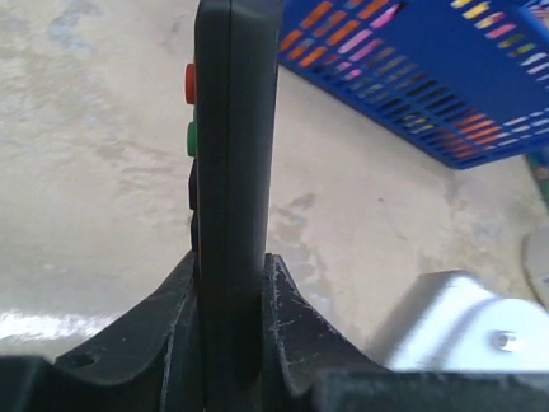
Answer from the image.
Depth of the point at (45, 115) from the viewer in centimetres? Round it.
The camera is 32 centimeters from the point at (45, 115).
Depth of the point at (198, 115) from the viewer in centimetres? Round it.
The camera is 8 centimeters from the point at (198, 115).
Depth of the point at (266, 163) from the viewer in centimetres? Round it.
The camera is 9 centimeters from the point at (266, 163).
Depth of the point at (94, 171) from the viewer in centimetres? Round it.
The camera is 33 centimeters from the point at (94, 171).
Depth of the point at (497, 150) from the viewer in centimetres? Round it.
The camera is 57 centimeters from the point at (497, 150).
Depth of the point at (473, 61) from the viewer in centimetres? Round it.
The camera is 44 centimeters from the point at (473, 61).
